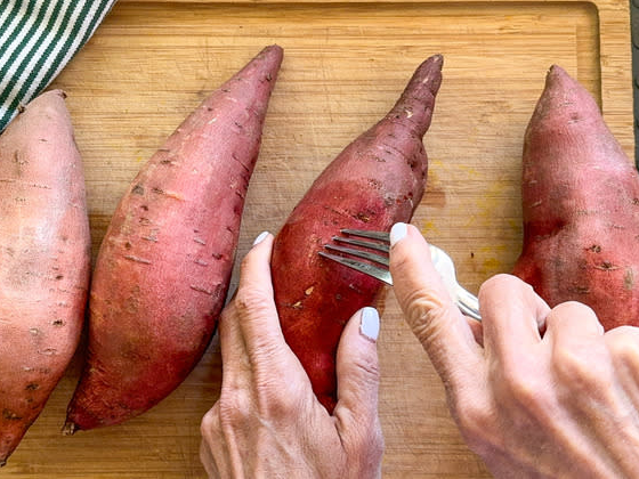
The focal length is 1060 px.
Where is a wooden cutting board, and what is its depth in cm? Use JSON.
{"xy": [298, 147], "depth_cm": 56.8}
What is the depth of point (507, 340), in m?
0.406
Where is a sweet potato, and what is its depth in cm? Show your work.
Position in the image: (170, 254)
Opposite edges: (98, 425), (273, 46)
Span in the image = √((273 − 98)² + (425 − 46)²) = 417 px
Real span ≈ 20.0 cm
Distance from the camera = focal length × real span / span in the image = 1060 × 20.0 / 417 = 50.8 cm
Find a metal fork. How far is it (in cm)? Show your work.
Position in the image: (381, 265)
Opposite edges: (333, 240), (477, 298)
Span in the image = √((477 − 333)² + (298 − 240)²) = 155 px
Real span ≈ 7.1 cm
Distance from the camera = focal length × real span / span in the image = 1060 × 7.1 / 155 = 48.6 cm
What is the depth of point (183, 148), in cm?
51.8
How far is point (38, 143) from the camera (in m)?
0.525
